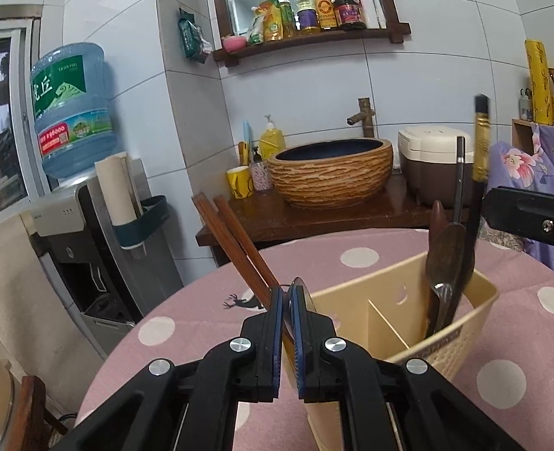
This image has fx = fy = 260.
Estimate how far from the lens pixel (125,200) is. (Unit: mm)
547
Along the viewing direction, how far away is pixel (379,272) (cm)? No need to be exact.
17
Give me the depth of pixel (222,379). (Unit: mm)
62
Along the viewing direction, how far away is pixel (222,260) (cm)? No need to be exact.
82
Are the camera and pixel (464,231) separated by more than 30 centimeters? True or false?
False
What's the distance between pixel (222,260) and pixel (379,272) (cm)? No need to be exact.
70
